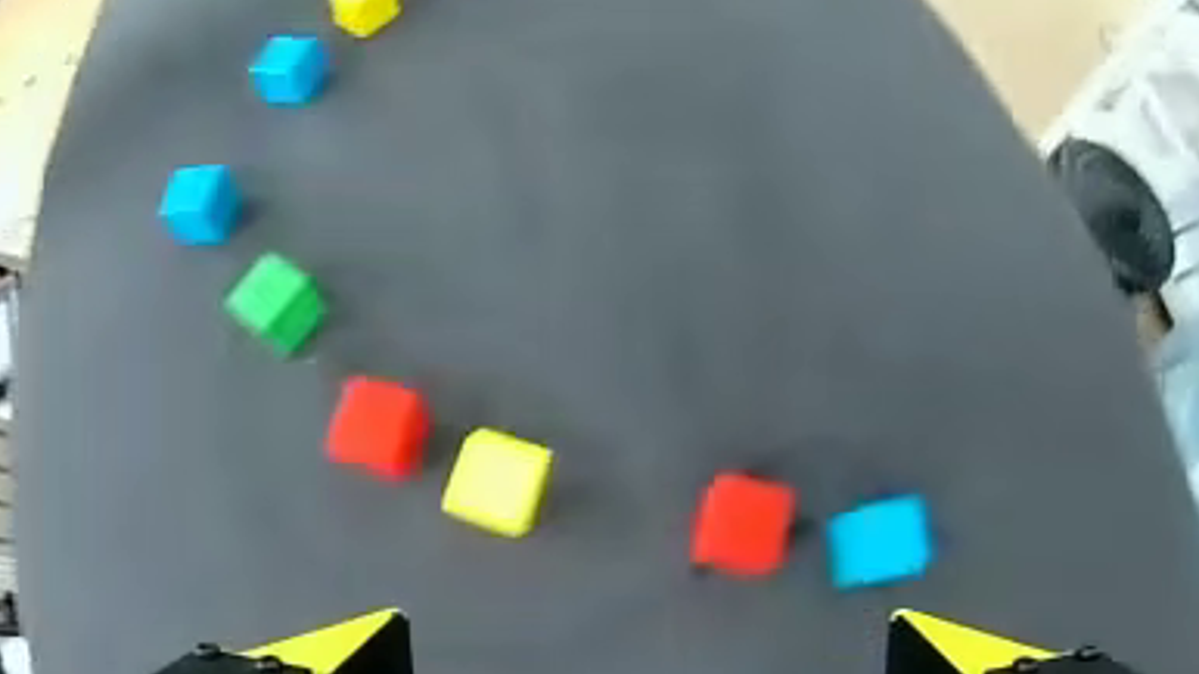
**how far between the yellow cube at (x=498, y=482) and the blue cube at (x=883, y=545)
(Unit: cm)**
16 cm

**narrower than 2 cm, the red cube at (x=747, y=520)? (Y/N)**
N

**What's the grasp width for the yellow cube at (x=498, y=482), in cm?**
3 cm

